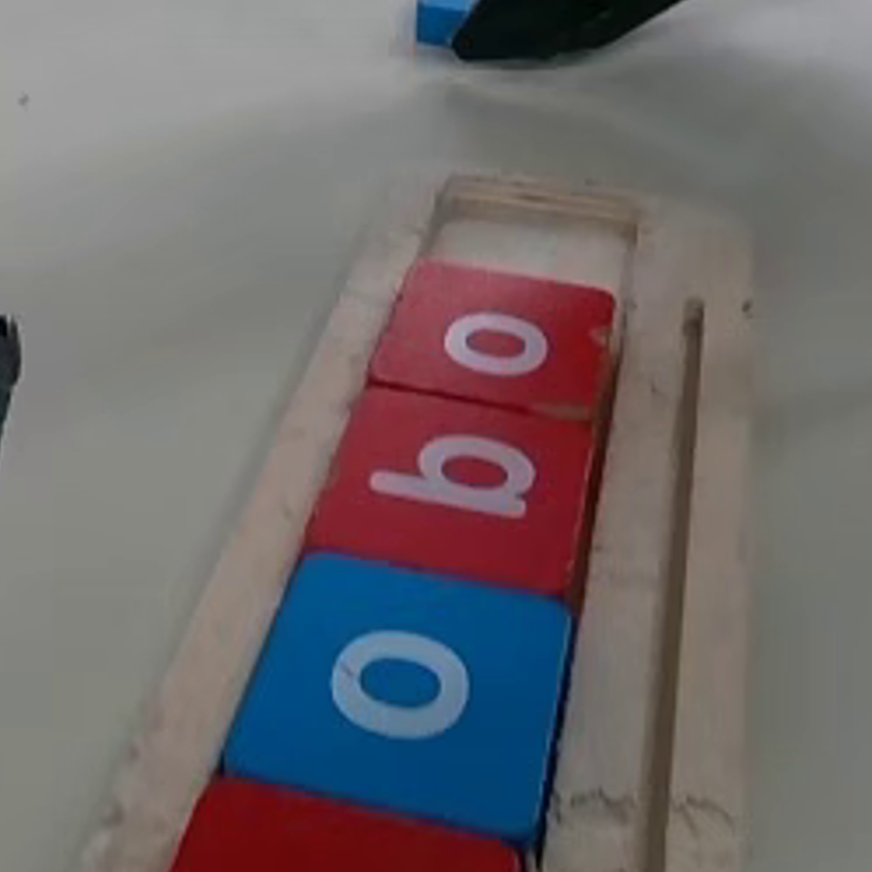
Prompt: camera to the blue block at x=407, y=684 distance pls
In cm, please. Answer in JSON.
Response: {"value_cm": 16.0}

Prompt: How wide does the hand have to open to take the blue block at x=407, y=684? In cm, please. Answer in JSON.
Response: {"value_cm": 3.5}

